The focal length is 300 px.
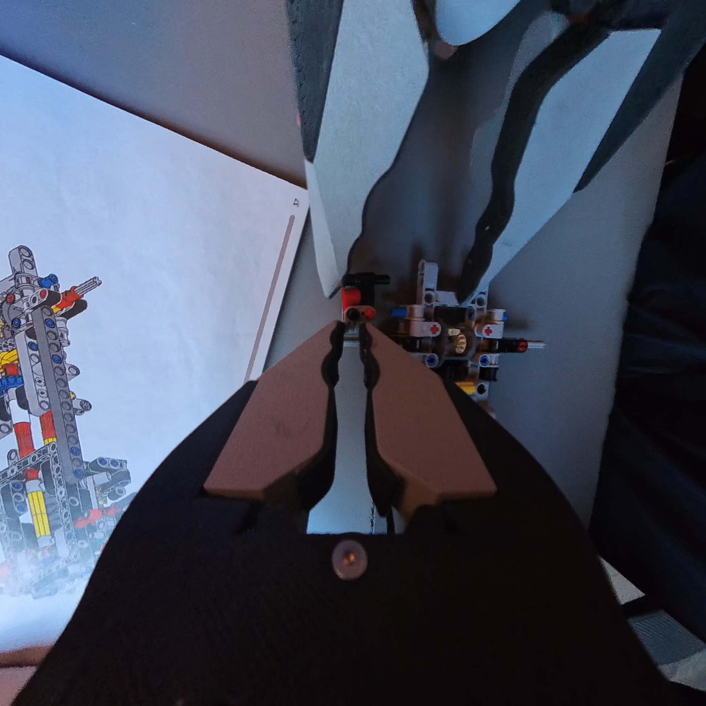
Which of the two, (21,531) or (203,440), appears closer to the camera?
(203,440)

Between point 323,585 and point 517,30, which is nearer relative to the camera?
point 323,585

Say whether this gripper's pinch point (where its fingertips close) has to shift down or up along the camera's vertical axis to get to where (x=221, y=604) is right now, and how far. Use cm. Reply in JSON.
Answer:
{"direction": "down", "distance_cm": 5.3}

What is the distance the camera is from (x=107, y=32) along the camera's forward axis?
0.118 m

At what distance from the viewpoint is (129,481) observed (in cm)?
14.3

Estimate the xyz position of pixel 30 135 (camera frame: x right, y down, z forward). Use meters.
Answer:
(-0.125, -0.085, 0.115)

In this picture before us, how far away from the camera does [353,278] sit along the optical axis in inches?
5.76

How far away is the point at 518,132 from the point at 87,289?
17.3 centimetres

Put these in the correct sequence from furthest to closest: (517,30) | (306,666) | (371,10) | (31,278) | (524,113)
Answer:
(517,30)
(31,278)
(524,113)
(371,10)
(306,666)

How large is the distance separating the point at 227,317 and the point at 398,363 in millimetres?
90

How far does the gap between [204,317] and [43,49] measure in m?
0.114

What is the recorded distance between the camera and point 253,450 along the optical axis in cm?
7.3

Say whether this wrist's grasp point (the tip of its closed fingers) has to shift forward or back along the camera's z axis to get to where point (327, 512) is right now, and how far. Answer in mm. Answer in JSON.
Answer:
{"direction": "forward", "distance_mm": 27}

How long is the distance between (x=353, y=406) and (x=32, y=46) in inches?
7.91

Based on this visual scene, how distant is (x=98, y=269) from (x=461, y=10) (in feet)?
0.534

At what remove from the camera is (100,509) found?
14.2 cm

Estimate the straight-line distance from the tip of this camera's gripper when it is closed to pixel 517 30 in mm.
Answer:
186

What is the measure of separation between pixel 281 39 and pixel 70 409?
0.191 m

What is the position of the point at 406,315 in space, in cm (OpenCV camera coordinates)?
(2.8, -2.0, 15.6)

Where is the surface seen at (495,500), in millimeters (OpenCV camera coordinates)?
(30, 31, 62)

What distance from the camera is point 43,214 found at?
12.0 centimetres

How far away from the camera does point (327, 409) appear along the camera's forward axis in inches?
3.37

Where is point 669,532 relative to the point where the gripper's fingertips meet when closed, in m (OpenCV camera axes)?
(0.204, 0.131, 0.039)

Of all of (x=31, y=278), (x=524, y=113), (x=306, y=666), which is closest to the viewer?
(x=306, y=666)

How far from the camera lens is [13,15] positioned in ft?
0.361

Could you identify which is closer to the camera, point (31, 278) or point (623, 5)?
point (623, 5)

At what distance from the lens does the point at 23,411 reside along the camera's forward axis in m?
0.127
